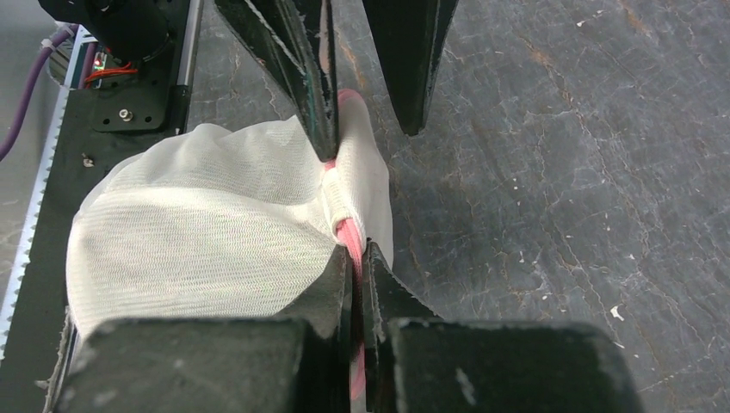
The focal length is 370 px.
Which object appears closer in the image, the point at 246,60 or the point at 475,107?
the point at 475,107

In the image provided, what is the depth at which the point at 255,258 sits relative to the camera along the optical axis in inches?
6.13

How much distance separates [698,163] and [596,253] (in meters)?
0.121

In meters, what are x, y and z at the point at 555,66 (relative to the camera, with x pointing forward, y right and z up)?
(0.341, 0.178, 0.130)

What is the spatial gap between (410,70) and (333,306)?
109 mm

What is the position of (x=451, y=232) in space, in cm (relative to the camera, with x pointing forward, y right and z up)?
(30.1, 7.1, -2.0)

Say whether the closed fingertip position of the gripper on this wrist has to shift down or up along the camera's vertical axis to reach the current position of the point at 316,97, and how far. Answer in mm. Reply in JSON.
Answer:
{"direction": "up", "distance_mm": 55}

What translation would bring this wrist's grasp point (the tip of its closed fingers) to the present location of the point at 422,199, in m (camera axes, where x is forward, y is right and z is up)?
(0.161, 0.051, 0.024)

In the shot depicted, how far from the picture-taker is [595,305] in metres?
0.278

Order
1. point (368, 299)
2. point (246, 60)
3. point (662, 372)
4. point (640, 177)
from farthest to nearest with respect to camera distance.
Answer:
point (246, 60)
point (640, 177)
point (662, 372)
point (368, 299)

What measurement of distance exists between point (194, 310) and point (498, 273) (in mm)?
221

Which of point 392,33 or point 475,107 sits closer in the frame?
point 392,33

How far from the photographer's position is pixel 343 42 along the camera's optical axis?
14.30 inches

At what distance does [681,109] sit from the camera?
0.321m

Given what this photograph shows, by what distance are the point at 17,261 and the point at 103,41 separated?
202mm

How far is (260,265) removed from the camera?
0.508ft

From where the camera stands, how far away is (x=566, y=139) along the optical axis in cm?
31.9

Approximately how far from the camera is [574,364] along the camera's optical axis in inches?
1.24

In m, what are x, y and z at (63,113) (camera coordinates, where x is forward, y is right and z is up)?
(0.355, -0.289, 0.091)

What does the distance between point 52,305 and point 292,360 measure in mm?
366

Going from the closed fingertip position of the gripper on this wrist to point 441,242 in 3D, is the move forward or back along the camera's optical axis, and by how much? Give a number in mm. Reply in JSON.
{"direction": "forward", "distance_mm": 149}

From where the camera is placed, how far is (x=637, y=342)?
0.881 feet

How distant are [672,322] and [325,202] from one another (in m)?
0.287

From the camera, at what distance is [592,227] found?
295mm

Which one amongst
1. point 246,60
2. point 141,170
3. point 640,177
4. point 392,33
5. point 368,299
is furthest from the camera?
point 246,60

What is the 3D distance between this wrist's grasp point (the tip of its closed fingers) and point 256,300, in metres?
0.047

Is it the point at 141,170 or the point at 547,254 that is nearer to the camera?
the point at 141,170
